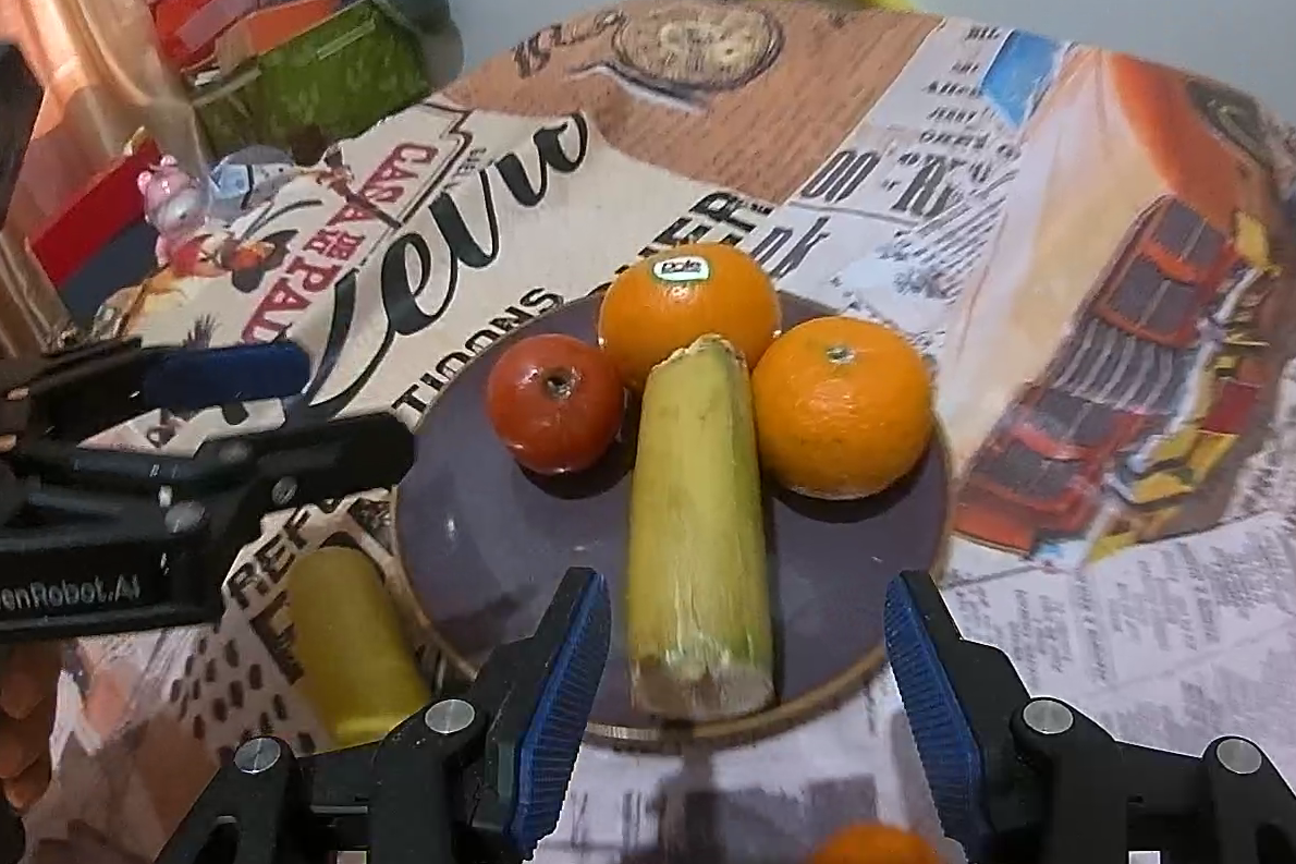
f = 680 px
Out of the small orange at (x=844, y=393) and the corn cob, which one is the farther away? Answer in a sentence.
Answer:
Of the small orange at (x=844, y=393) and the corn cob, the one with the larger depth is the small orange.
camera to the purple plate distance pls
No need to be exact. Answer in a sentence.
Answer:
In camera coordinates, the purple plate has a depth of 223 mm.
Ignore everything else; how wide is the corn cob? No need to be exact. Tell me briefly.
Answer:
For the corn cob, the width is 35 mm.
